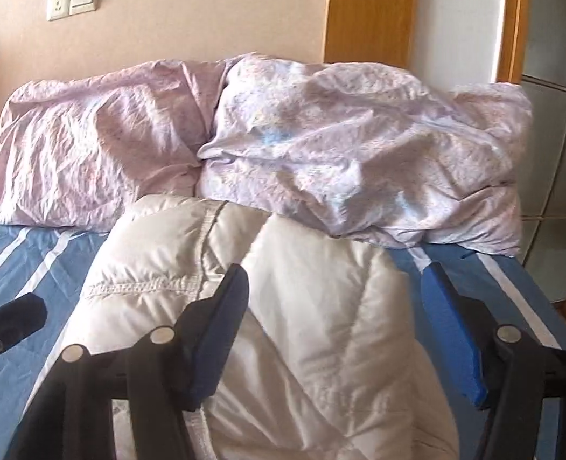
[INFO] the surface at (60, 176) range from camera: 51.6cm.
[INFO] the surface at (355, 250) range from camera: 21.4cm.
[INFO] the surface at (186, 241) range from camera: 23.9cm.
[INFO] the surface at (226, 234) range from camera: 23.9cm.
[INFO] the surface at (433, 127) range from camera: 48.7cm.
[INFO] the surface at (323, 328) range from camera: 18.9cm.
